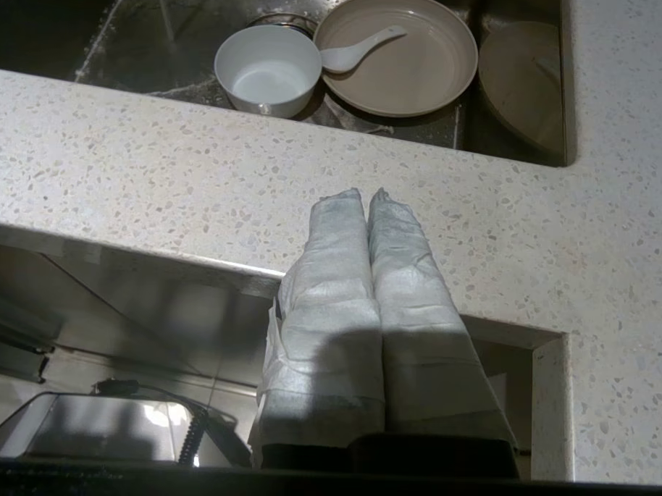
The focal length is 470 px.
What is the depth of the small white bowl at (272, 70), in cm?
55.0
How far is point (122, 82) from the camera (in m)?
0.581
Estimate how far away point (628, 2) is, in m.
0.329
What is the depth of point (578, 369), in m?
0.220
